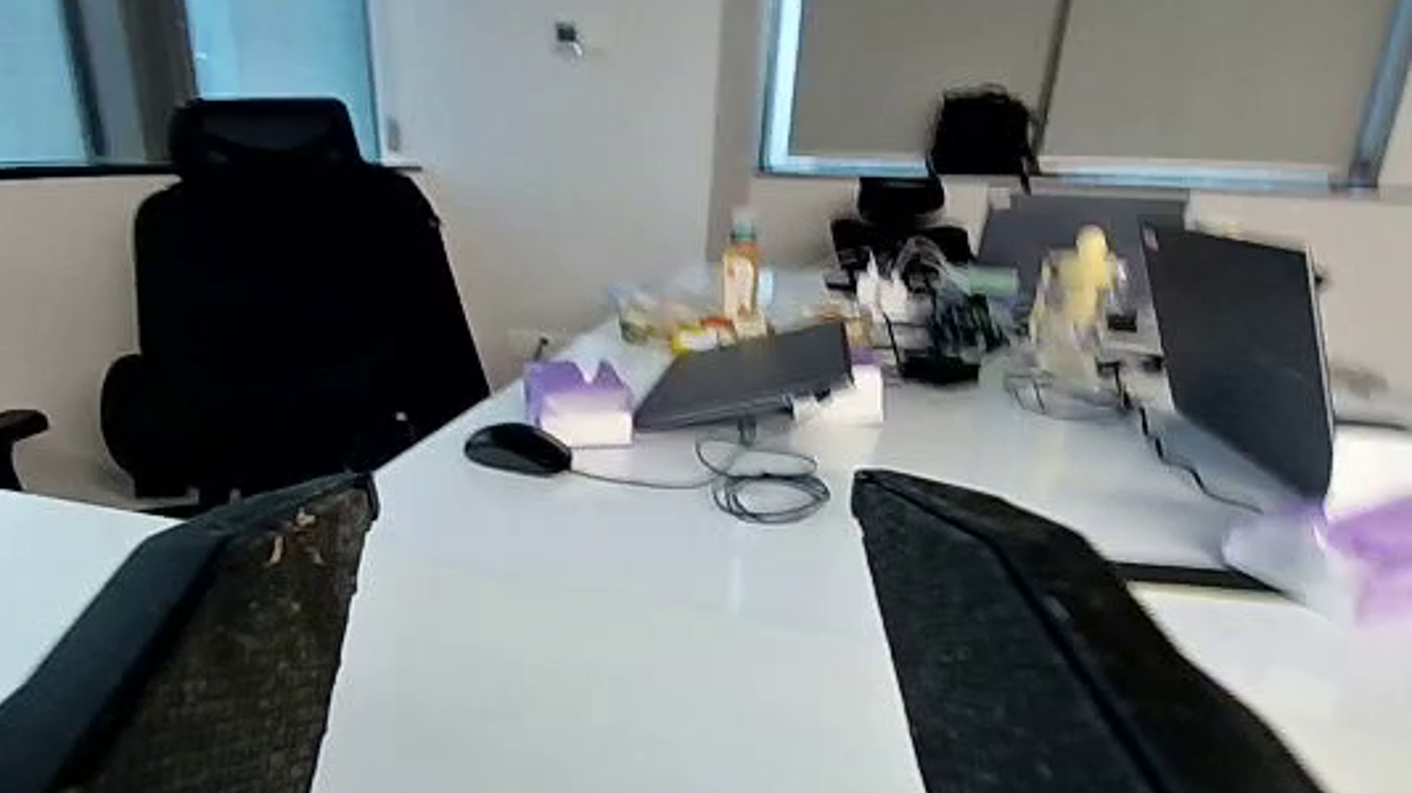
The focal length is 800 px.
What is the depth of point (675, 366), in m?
1.02
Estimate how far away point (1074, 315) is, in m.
1.07
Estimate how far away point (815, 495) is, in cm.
68.7
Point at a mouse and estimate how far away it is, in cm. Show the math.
Pixel: (516, 448)
Edges: (466, 449), (567, 449)
Span in the image = 567 - 466 = 101 px
Physical span ≈ 9.1 cm
Depth = focal length * physical span / span in the image = 800 * 9.1 / 101 = 72.1 cm
